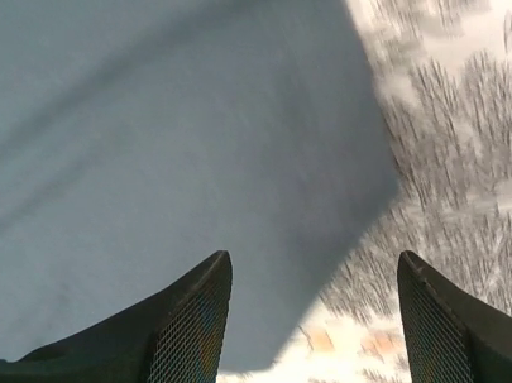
What direction, left or right, puts the gripper in line with the blue cloth at [144, 100]?
Left, as far as I can tell.
find the forward offset of the blue cloth at [144, 100] from the fingertips along the gripper's axis
6.8 centimetres more.
